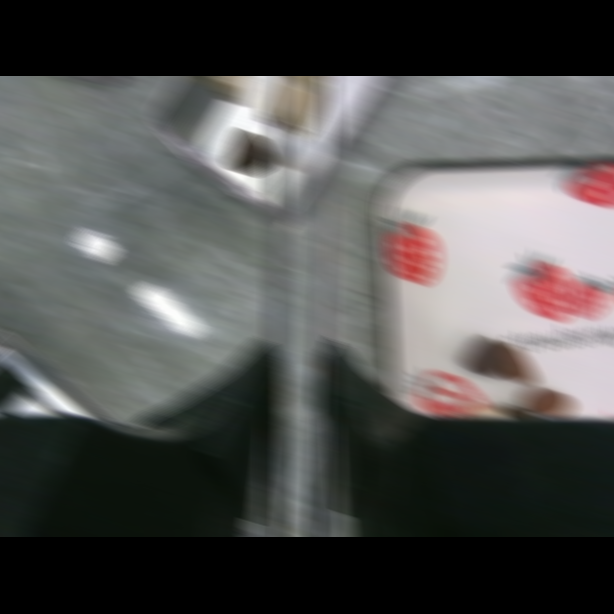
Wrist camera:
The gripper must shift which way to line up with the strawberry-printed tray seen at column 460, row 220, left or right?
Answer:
right
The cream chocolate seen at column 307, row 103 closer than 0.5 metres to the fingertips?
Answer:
yes
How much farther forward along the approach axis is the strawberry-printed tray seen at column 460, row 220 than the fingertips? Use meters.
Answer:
0.191
